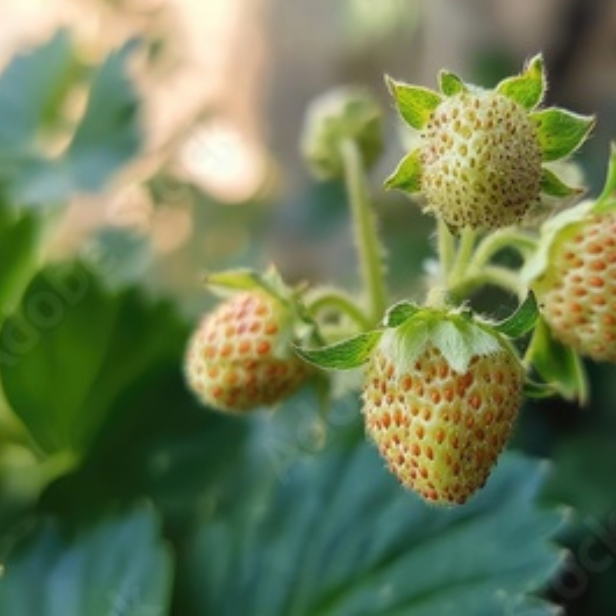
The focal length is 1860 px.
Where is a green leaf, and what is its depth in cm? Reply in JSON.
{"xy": [80, 354], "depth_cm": 27.0}
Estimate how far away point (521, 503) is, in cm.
25.0
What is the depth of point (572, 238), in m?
0.225
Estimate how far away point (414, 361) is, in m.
0.206
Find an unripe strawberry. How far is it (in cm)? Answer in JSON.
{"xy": [484, 147], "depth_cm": 19.9}
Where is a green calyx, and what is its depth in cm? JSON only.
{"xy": [424, 335], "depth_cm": 20.7}
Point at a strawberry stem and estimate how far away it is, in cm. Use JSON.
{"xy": [363, 231], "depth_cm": 24.4}
